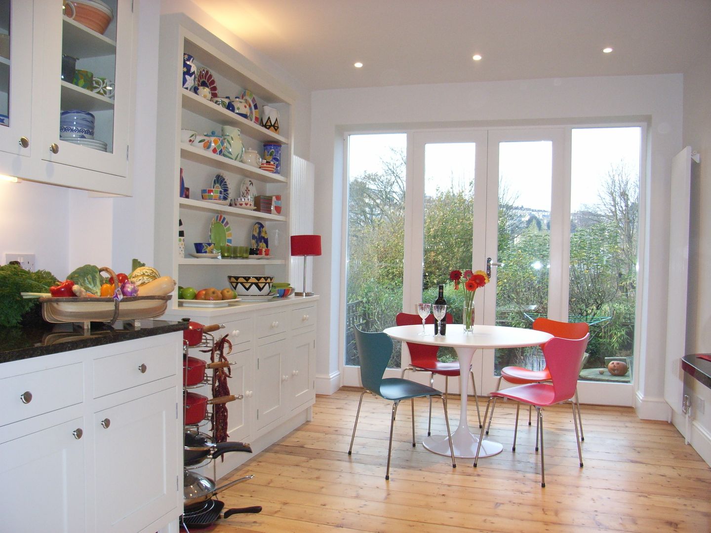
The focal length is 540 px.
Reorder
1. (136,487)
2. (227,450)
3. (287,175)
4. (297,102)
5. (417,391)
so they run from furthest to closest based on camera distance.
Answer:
(297,102) → (287,175) → (417,391) → (227,450) → (136,487)

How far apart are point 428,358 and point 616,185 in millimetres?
2324

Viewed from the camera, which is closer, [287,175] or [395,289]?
[287,175]

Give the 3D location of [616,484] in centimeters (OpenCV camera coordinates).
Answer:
(146, 122, 304)

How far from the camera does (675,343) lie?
4.11 meters

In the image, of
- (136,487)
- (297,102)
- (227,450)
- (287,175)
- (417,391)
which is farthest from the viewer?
(297,102)

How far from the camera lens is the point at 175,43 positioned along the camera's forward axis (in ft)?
9.23

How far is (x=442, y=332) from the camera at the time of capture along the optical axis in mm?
3514

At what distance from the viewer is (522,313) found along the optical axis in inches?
193

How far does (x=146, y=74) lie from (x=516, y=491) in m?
2.88

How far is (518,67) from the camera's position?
171 inches

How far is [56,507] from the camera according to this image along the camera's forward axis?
1.61 meters

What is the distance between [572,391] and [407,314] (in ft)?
4.67

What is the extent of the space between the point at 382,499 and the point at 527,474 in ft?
3.07

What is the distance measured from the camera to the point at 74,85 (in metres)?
2.19

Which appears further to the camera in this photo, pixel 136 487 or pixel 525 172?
pixel 525 172

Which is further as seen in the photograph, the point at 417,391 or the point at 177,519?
the point at 417,391

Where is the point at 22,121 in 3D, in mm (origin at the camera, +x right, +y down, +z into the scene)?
(-1196, -521, 1959)

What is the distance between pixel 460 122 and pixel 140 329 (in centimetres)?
369

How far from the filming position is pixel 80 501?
5.59 feet

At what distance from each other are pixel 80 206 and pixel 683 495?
11.2 ft

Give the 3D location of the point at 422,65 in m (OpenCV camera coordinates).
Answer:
(0.54, -1.61, 4.38)

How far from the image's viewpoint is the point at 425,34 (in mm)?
3736
